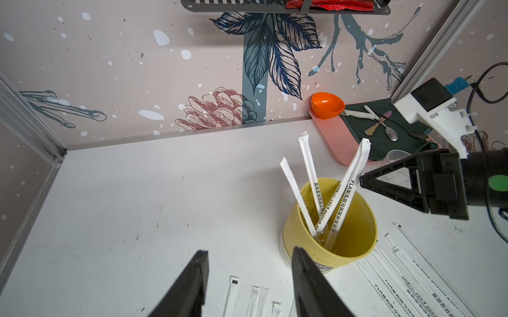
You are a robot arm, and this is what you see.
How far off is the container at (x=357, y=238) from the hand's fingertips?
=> 262 mm
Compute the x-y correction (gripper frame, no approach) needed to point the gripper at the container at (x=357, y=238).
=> right 169 mm, then down 150 mm
